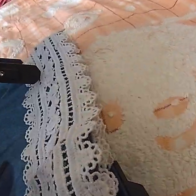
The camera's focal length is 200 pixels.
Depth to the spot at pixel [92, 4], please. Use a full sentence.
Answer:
The depth of the spot at pixel [92, 4] is 32.0cm.
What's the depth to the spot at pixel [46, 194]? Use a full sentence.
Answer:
The depth of the spot at pixel [46, 194] is 9.7cm.
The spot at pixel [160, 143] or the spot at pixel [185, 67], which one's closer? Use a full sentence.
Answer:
In the comparison between the spot at pixel [185, 67] and the spot at pixel [160, 143], the closer to the camera is the spot at pixel [160, 143].
